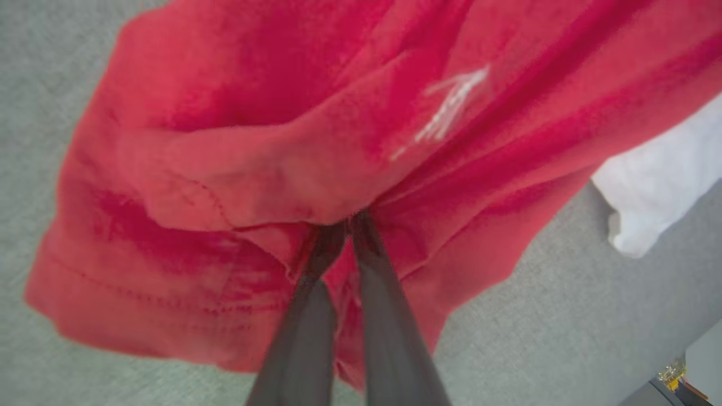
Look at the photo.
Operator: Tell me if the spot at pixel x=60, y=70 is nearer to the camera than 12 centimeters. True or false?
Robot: true
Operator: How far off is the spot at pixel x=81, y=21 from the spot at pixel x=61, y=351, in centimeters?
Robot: 10.2 centimeters
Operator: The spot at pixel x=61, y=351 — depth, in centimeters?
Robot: 8.4 centimeters
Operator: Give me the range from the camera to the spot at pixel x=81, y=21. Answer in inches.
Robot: 2.4 inches
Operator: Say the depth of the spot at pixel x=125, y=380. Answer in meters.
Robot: 0.090 meters
